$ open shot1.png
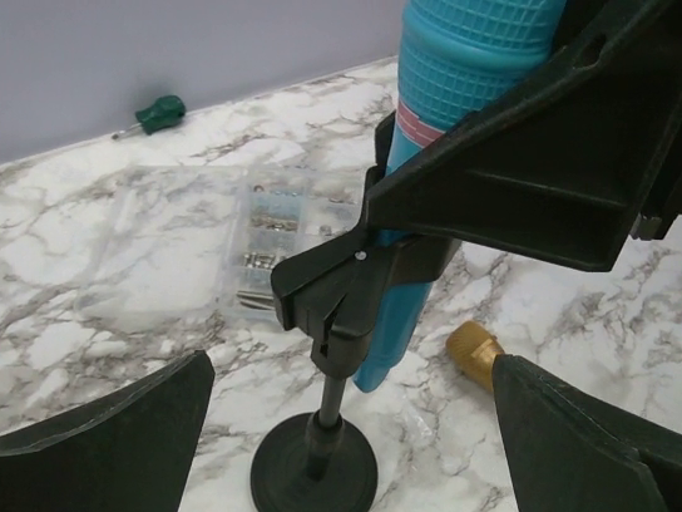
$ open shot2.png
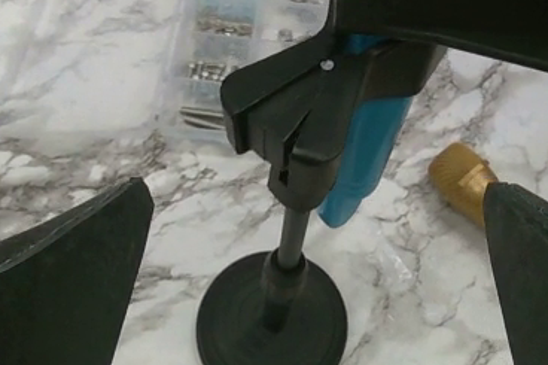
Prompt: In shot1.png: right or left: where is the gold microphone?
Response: Right

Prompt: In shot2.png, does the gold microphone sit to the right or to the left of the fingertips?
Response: Right

